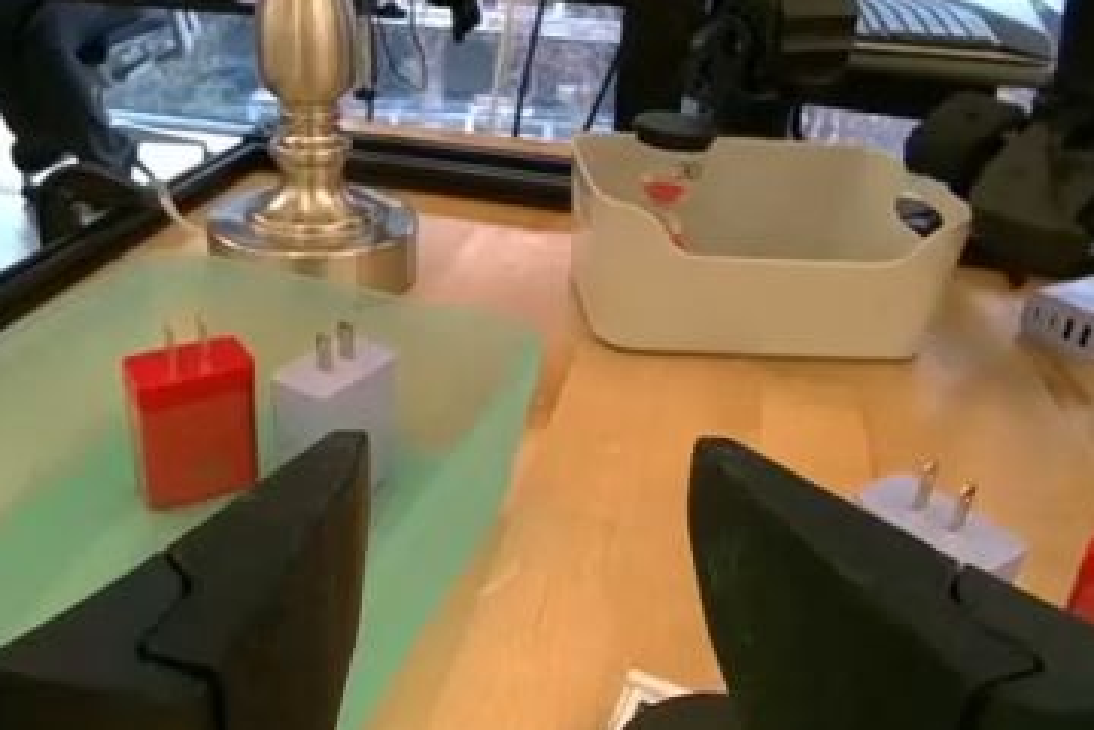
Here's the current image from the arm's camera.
The red block located at (192,381) is approximately 46 mm in width.
The red block located at (192,381) appears at a camera distance of 370 mm.
The red block located at (192,381) and the black round cap located at (663,129) sit about 340 mm from each other.
